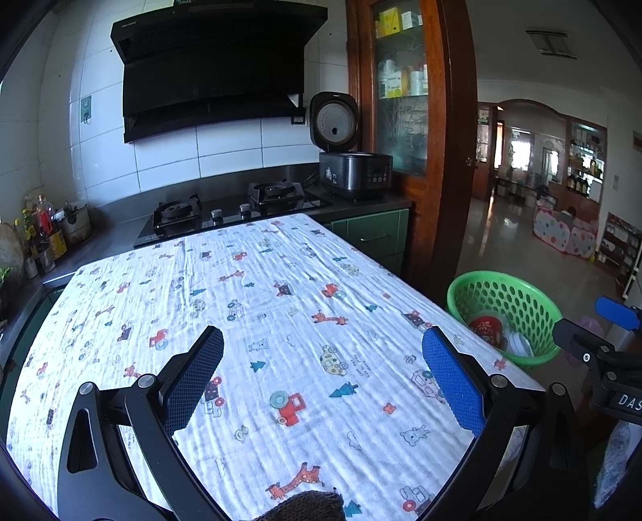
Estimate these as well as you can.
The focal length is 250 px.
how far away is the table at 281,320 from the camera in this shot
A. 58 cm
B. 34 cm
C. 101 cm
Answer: B.
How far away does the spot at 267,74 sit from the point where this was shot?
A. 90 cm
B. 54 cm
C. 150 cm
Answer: A.
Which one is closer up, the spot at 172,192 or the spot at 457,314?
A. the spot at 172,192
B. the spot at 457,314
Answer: B.
